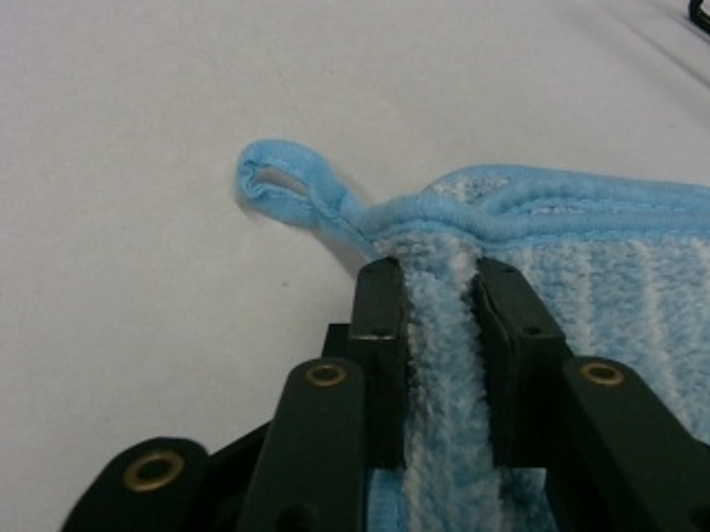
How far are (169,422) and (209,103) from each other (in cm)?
9.0

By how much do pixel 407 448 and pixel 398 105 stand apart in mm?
104

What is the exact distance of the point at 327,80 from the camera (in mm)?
150

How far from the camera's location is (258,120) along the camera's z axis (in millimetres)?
141

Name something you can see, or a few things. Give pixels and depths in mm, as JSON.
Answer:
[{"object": "blue cloth", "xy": [688, 311], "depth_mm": 100}]

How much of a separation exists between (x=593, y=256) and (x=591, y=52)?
3.71 inches

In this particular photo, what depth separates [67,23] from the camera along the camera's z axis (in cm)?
15.5

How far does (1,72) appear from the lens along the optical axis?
145mm

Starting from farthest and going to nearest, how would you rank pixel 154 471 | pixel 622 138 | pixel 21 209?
pixel 622 138, pixel 21 209, pixel 154 471

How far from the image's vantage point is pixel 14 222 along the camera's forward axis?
12.3cm

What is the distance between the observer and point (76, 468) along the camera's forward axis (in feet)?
0.33

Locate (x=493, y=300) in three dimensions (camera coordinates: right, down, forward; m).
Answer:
(0.024, 0.006, 0.082)

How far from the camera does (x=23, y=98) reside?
0.14 m

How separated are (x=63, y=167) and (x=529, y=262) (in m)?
0.12

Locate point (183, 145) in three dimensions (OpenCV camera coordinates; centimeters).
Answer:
(-4.7, -3.3, 13.6)

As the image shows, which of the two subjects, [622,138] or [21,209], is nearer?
[21,209]

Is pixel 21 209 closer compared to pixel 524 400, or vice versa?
pixel 524 400

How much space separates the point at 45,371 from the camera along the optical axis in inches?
4.23
